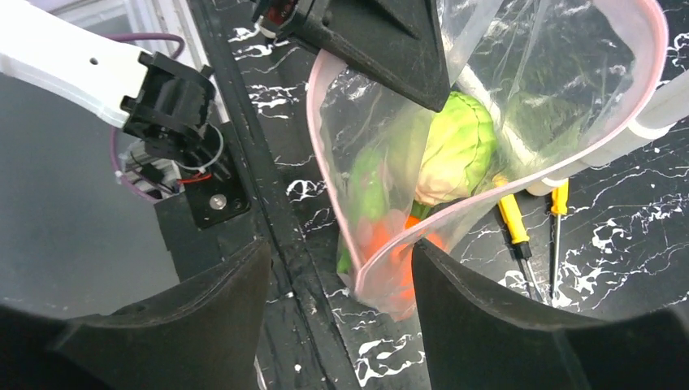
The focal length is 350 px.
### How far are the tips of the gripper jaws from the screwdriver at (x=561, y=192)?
~36.1 centimeters.

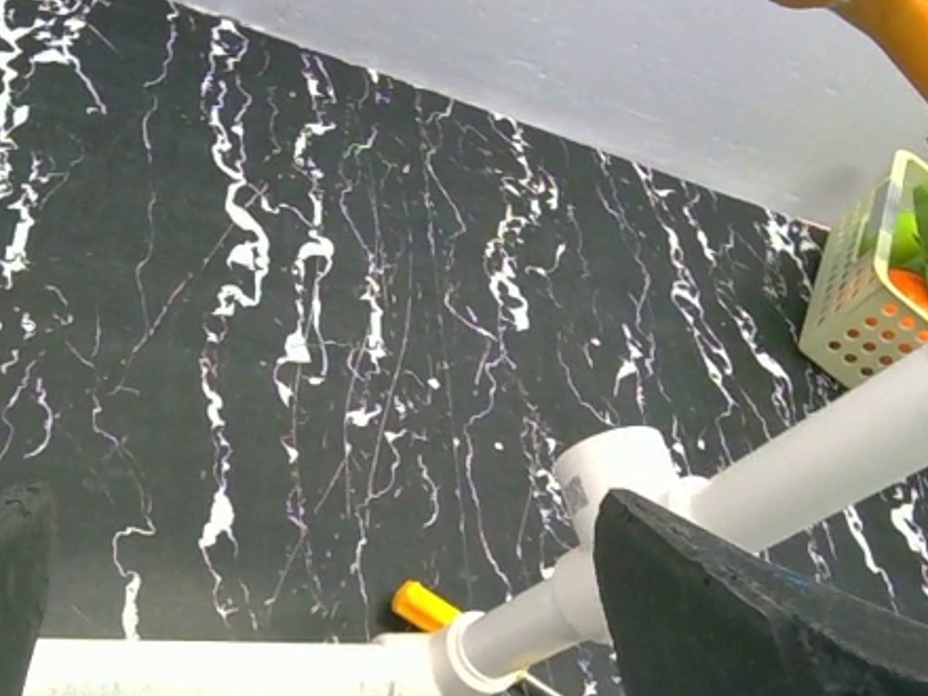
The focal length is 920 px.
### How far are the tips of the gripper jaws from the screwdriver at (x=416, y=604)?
~26.7 centimeters.

